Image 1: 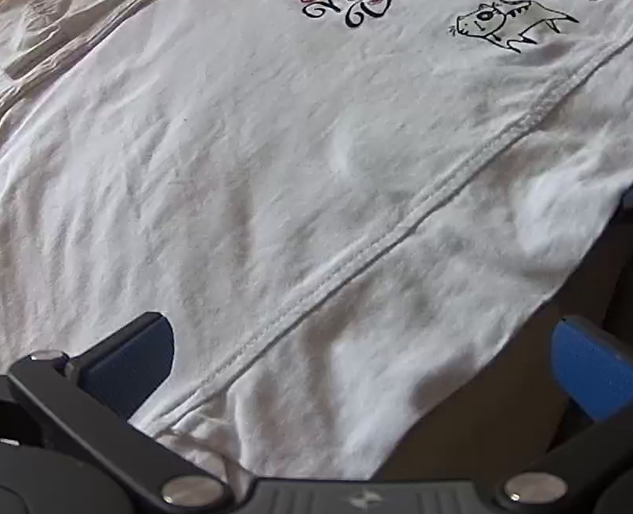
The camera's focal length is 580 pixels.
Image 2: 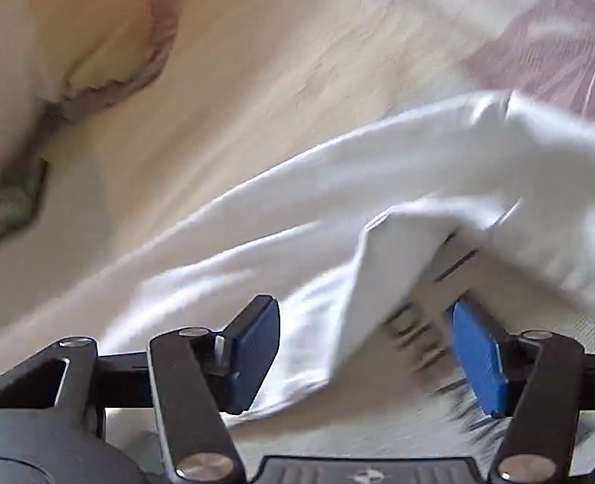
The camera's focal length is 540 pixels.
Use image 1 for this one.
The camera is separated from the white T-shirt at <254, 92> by 0.263 metres.
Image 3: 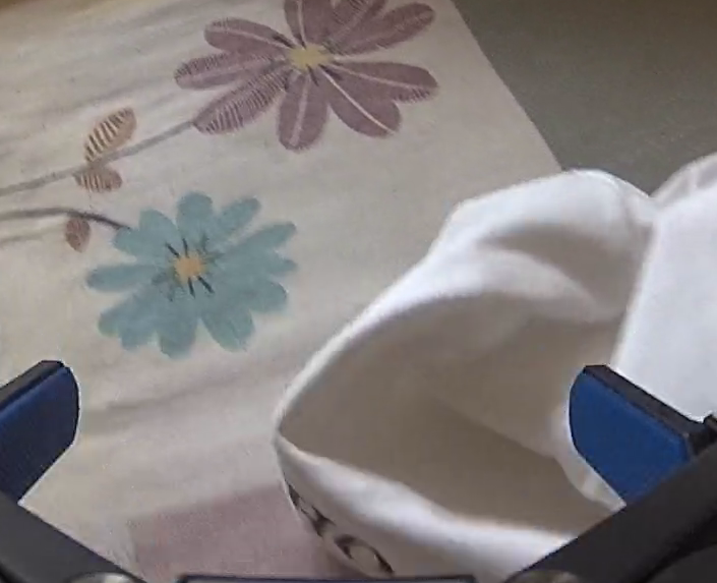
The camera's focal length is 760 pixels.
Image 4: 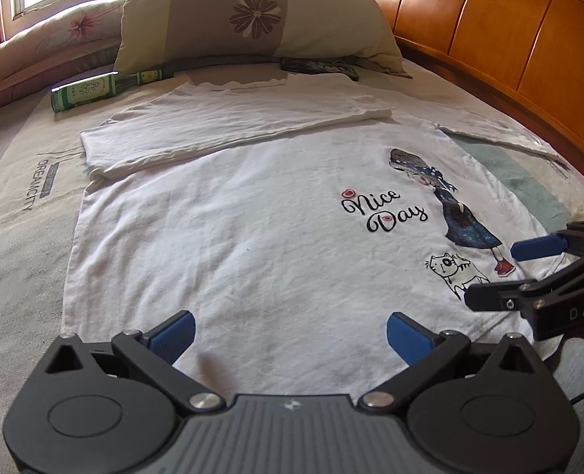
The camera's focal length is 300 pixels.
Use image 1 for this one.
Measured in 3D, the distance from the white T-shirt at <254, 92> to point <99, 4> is 0.179 metres.
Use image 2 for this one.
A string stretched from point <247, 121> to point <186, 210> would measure 0.068 metres.
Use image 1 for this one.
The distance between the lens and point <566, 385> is 0.129 metres.
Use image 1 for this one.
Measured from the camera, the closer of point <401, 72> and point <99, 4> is point <401, 72>.
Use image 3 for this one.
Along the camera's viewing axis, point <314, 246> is 0.253 metres out.
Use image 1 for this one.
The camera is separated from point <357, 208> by 0.211 metres.
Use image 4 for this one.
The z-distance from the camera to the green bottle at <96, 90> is 0.384 metres.
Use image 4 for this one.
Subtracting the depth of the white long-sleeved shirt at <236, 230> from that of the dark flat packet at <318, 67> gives 0.318 metres.
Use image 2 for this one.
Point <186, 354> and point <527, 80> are 0.208 metres apart.
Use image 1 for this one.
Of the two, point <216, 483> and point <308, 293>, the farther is point <308, 293>.
